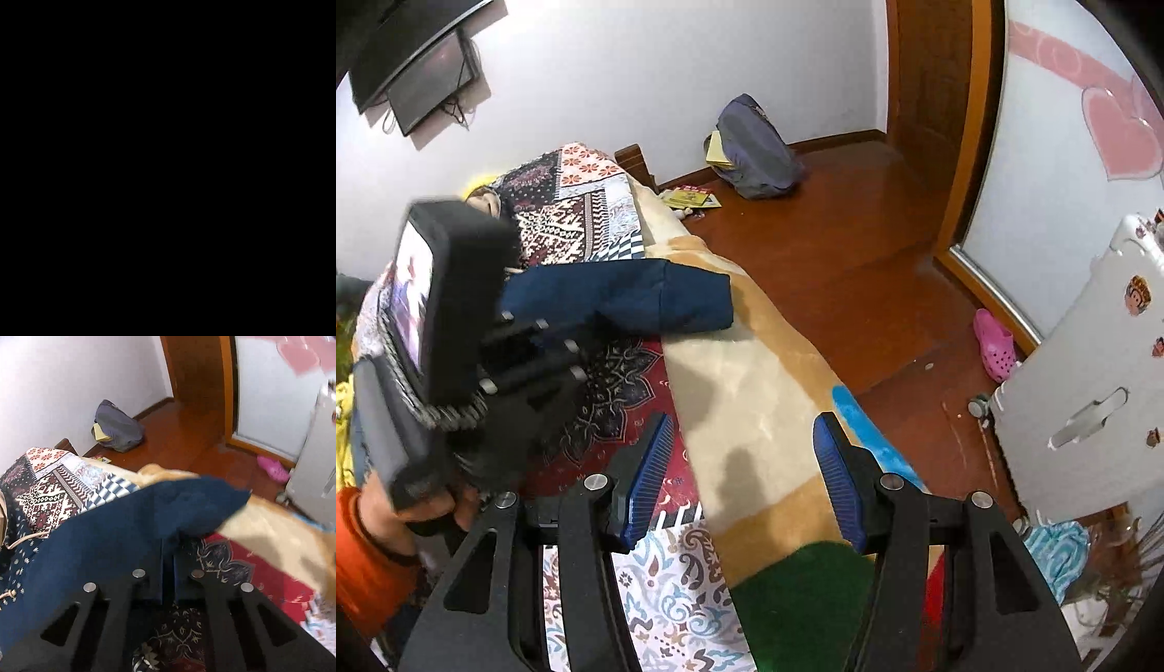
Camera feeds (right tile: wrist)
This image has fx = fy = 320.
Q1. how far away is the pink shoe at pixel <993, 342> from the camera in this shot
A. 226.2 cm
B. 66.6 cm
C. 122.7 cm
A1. B.

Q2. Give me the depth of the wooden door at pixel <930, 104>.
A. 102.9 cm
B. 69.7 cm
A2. A.

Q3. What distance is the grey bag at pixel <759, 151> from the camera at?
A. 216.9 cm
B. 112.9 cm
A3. B.

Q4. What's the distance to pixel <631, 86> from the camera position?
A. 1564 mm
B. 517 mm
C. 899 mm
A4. C.

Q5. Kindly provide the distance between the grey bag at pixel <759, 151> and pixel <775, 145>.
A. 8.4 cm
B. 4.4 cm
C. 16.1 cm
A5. A.

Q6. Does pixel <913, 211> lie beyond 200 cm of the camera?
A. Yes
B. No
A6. B.

